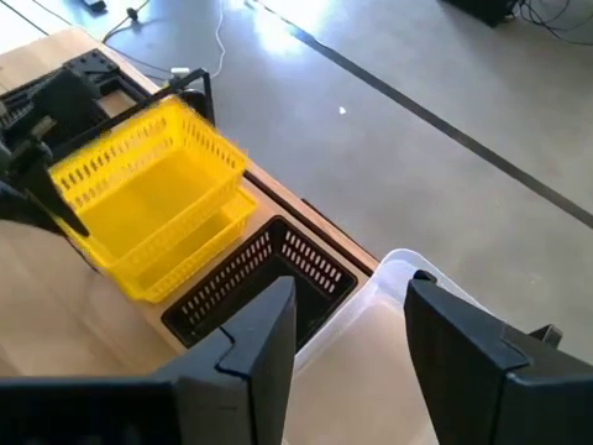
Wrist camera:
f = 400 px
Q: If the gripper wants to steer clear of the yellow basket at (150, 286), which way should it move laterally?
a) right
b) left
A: a
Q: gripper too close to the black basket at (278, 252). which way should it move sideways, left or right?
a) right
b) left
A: a
